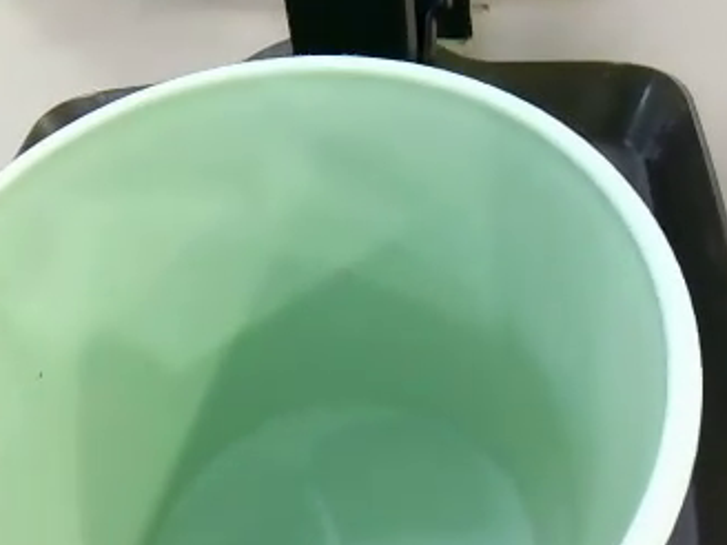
- Measure the straight-line distance from the point at 357,278 to the point at 329,233. Use m. No need to be exact. Leave out the unit.
= 0.01
- What distance is the point at 63,18 from the camera at (m)? No need to be exact. Leave out the unit.
= 0.47
- Distance from camera to the point at 674,74: does it exceed 0.1 meters?
= Yes.
- So how far away from us is the point at 681,189 in this picture (m)? No need to be exact. Leave out the unit.
= 0.27
- The point at 280,220 — depth (m)? No need to be exact. Leave out the unit.
= 0.14
- From where this photo was taken, how far away is the point at 357,278 (m)? No need to be exact. Leave out the unit.
= 0.14
